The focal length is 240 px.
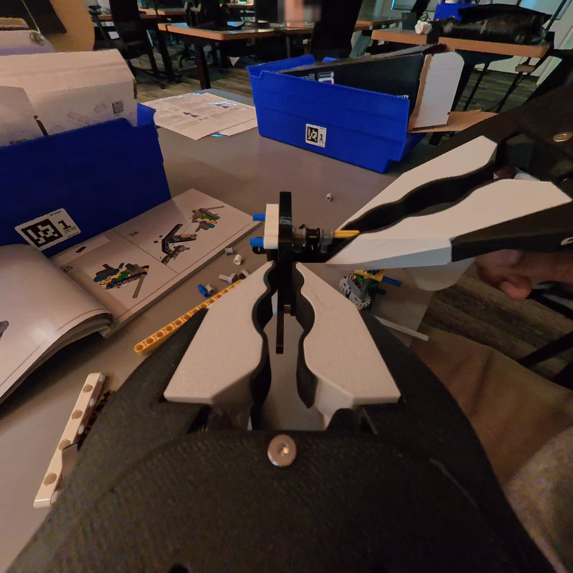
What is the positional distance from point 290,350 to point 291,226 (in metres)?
0.10

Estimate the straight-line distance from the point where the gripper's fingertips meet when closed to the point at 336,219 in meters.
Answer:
0.19

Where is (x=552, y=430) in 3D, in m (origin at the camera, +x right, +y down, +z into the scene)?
(0.210, 0.113, 0.190)

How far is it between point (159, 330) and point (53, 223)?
156 mm

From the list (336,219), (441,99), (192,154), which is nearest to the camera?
(336,219)

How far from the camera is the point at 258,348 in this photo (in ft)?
0.26

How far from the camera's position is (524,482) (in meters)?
0.15

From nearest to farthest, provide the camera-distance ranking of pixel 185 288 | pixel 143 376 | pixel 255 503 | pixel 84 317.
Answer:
pixel 255 503 → pixel 143 376 → pixel 84 317 → pixel 185 288

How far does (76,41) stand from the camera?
30.5 centimetres

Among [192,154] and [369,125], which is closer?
[369,125]

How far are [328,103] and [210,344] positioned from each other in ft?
1.39

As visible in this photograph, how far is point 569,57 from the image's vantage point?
1.01m

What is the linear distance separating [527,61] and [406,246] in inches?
68.82

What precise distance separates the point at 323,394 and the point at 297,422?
0.11 m

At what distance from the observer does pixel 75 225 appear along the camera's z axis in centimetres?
24.8

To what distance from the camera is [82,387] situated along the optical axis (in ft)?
0.56

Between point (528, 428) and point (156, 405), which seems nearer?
point (156, 405)

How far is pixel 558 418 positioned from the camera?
7.76 inches

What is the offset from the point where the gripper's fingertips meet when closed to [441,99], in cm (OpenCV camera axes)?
(21.9, -25.0, 18.8)

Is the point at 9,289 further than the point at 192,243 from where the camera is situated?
No

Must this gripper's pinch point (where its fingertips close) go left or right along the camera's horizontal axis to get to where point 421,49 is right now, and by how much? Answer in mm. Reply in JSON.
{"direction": "right", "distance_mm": 183}

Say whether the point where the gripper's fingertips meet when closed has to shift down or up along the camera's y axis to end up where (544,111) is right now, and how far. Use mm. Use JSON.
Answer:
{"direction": "up", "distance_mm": 70}

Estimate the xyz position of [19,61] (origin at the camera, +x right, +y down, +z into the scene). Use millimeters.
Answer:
(-198, -167, 178)

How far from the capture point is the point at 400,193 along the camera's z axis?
0.14m

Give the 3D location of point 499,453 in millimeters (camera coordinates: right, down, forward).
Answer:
(158, 124, 179)

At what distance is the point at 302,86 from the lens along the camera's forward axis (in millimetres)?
373

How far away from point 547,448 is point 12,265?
0.43 metres
